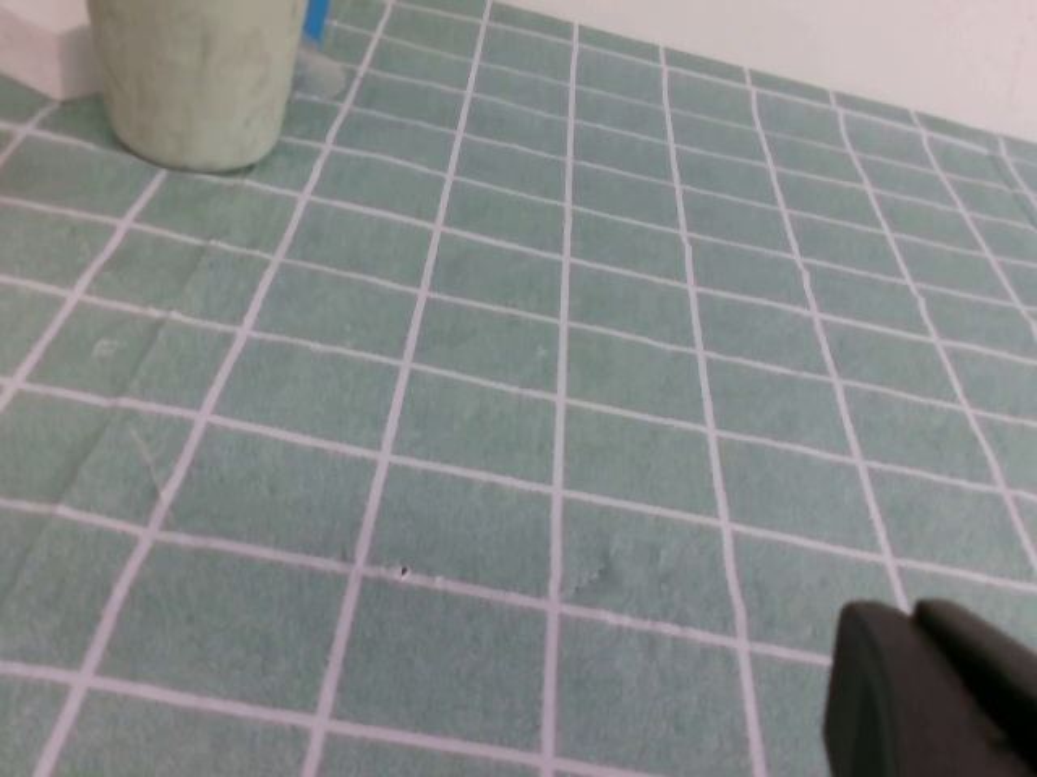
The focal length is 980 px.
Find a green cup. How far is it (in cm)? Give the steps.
Pixel: (196, 83)
Edges: (102, 85), (290, 85)
Size in pixels = 290 - 102 = 188 px
True size ≈ 6.2 cm
Distance = focal length · true size / size in pixels = 980 · 6.2 / 188 = 32.3 cm
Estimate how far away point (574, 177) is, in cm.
41.6
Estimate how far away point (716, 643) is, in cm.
24.3
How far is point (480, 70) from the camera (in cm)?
47.5
